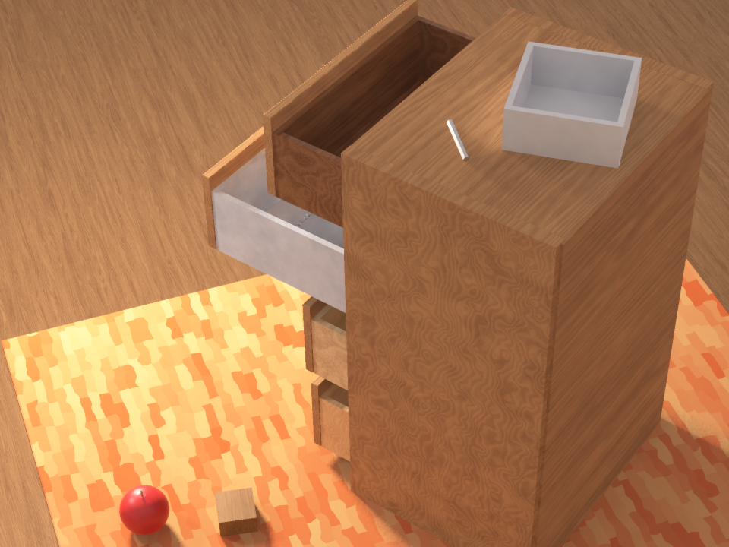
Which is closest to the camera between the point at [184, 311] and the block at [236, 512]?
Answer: the block at [236, 512]
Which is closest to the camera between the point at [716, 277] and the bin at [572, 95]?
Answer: the bin at [572, 95]
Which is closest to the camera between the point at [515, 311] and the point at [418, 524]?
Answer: the point at [515, 311]
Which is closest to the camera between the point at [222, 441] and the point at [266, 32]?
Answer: the point at [222, 441]
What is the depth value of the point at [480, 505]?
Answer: about 2.11 m
